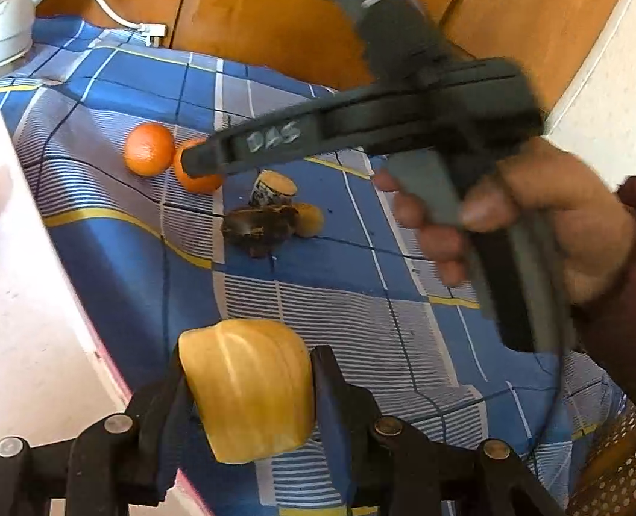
quick check: the spot at pixel (117, 398) or the spot at pixel (359, 433) closer to cam?
(1) the spot at pixel (117, 398) (2) the spot at pixel (359, 433)
=> (2)
quick check: the spot at pixel (220, 194) or the spot at pixel (188, 115) closer to cam?
(1) the spot at pixel (220, 194) (2) the spot at pixel (188, 115)
=> (1)
quick check: the spot at pixel (43, 475) or the spot at pixel (409, 73) closer to cam?
(1) the spot at pixel (43, 475) (2) the spot at pixel (409, 73)
=> (1)
What distance separates the spot at pixel (328, 392) from the camera?
(1) 2.0 centimetres (2) 4.4 centimetres (3) 9.4 centimetres (4) 1.0 centimetres
=> (3)
